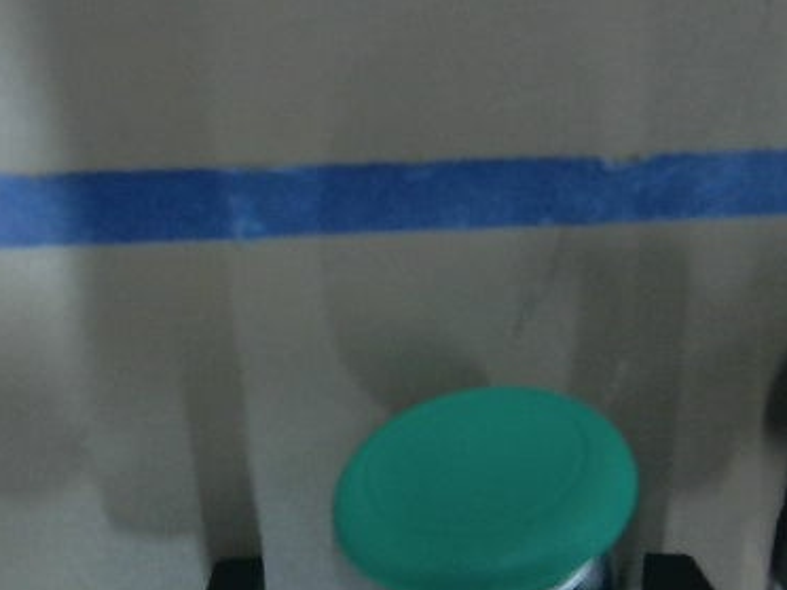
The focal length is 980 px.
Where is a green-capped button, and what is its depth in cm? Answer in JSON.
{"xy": [483, 493], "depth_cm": 12.1}
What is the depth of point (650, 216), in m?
0.139
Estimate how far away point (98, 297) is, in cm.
13.0
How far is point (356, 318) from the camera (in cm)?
13.7
